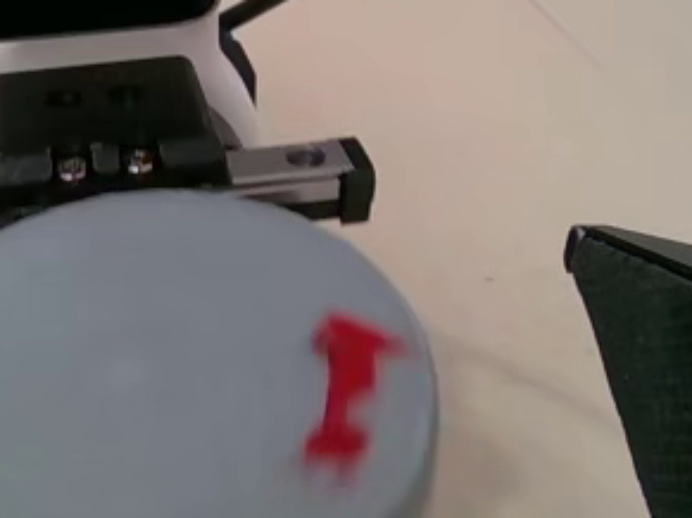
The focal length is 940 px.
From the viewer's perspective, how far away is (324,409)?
0.254 ft

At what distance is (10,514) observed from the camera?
0.068 metres

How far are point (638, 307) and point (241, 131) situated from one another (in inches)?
3.32

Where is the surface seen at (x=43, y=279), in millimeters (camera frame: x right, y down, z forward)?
(-27, 2, 83)

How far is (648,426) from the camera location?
9.3 centimetres

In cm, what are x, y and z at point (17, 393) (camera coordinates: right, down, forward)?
(-2.7, 1.1, 7.5)

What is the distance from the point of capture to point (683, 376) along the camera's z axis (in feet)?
0.289

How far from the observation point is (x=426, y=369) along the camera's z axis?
84 mm

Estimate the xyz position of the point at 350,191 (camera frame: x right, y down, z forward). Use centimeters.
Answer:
(0.0, -1.1, 14.7)

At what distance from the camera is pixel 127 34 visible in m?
0.145

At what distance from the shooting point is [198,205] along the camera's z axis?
0.092 metres

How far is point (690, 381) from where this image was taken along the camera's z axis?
0.287 ft

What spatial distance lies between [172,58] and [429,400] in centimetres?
9.0

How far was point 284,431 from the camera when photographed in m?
0.075

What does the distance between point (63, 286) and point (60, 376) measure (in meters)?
0.010

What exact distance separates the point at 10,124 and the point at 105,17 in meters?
0.022
